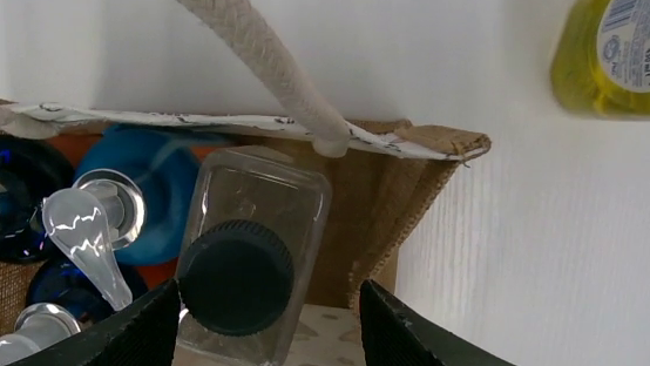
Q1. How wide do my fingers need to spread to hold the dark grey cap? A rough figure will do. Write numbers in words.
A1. Four centimetres

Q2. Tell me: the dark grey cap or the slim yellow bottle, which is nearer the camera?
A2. The dark grey cap

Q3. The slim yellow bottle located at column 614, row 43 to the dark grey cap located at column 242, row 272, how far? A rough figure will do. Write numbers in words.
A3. Twenty-three centimetres

